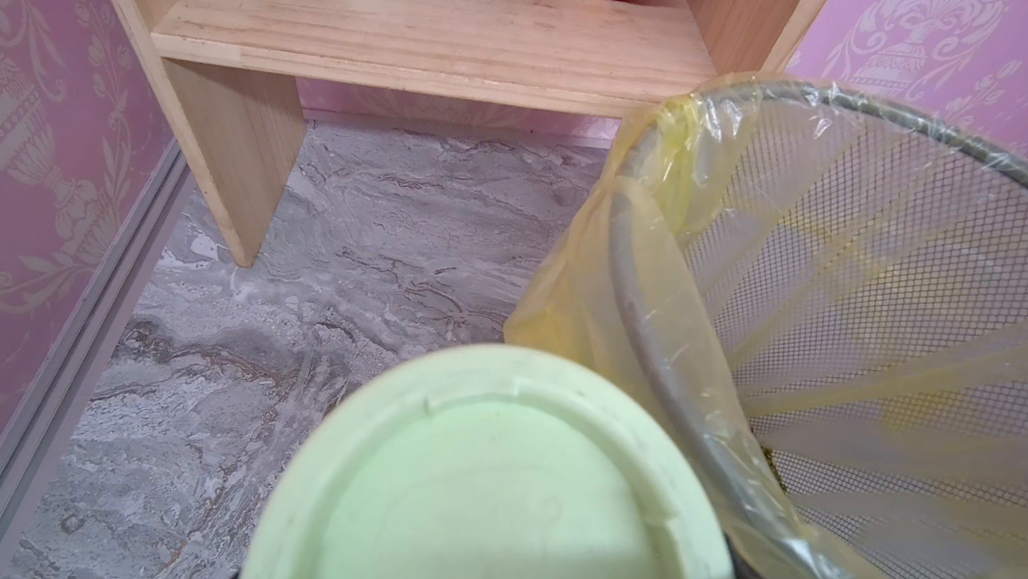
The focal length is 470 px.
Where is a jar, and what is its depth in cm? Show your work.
Pixel: (481, 533)
Opposite edges: (256, 531), (720, 531)
Size in pixels = 720 - 256 = 464 px
Actual size ≈ 7.3 cm
Distance = focal length · actual size / size in pixels = 470 · 7.3 / 464 = 7.4 cm
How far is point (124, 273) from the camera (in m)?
0.457
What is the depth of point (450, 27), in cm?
33.0
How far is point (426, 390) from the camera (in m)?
0.079
